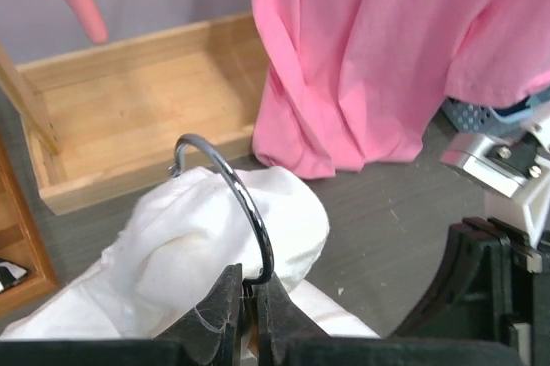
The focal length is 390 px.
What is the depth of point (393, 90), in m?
0.602
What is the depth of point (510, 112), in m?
0.600
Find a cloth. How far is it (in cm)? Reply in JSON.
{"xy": [367, 62], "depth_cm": 55.8}
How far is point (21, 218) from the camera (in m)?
0.499
